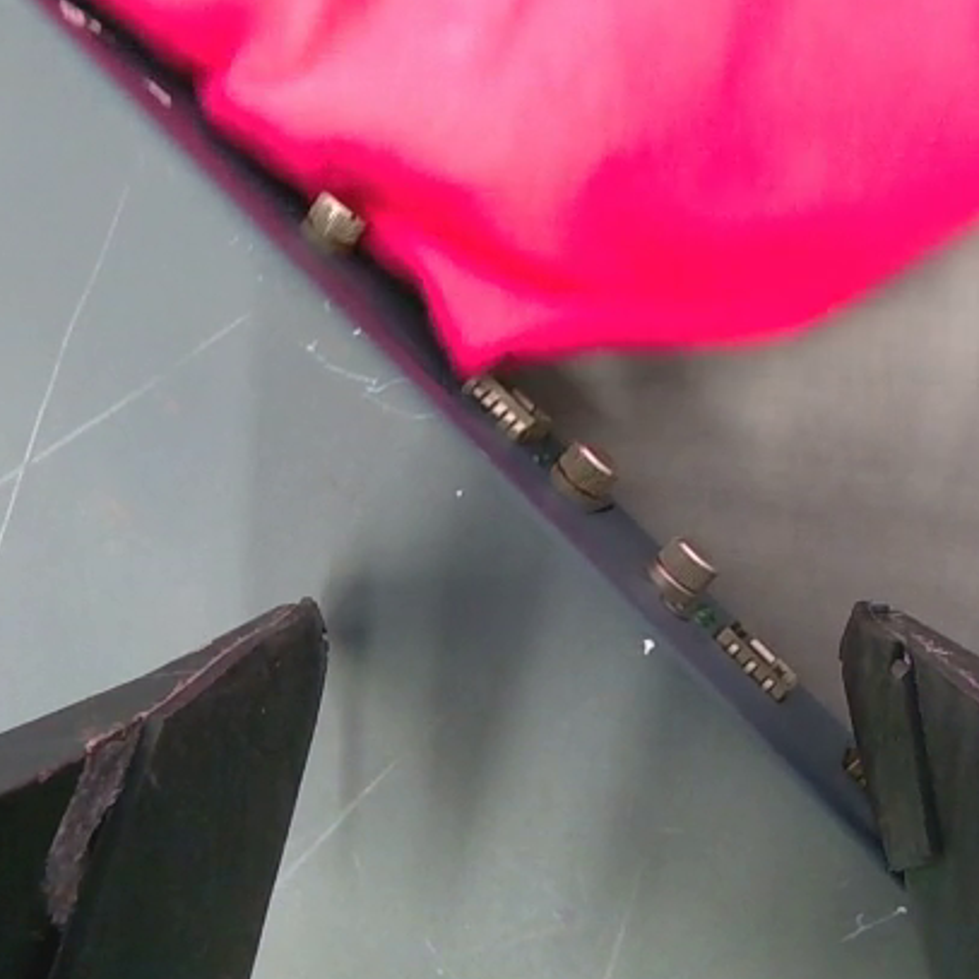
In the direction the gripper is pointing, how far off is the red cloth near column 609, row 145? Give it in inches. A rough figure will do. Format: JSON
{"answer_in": 3}
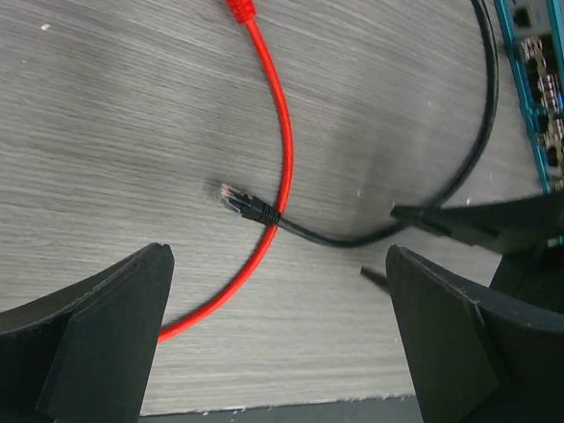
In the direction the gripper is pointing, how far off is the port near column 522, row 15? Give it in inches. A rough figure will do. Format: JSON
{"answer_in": 8}
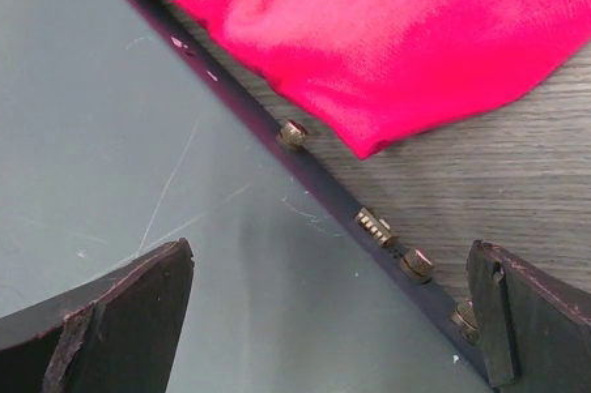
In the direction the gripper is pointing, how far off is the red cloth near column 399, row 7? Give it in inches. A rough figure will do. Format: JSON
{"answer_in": 3}
